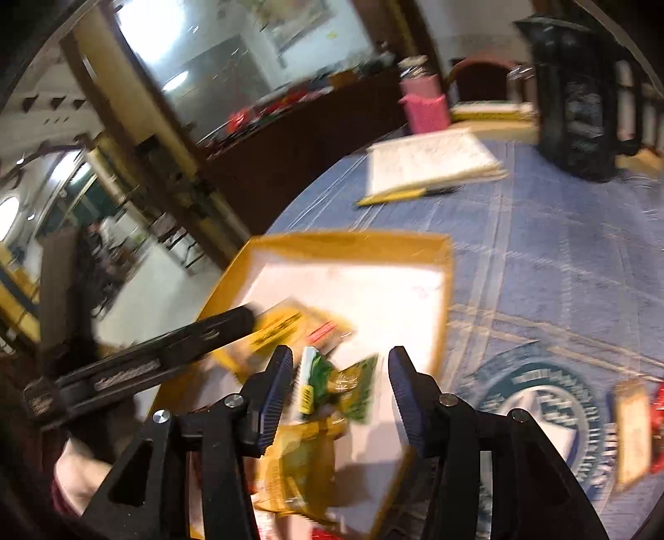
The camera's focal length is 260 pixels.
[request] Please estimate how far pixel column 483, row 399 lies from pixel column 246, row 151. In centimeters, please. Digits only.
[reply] 117.2
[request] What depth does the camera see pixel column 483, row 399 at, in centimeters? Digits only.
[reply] 13.6
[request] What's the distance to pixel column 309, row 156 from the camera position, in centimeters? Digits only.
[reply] 111.3
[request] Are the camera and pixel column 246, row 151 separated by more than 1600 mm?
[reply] no
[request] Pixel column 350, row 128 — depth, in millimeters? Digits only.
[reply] 1114
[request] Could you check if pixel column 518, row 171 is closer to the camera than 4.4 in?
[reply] no
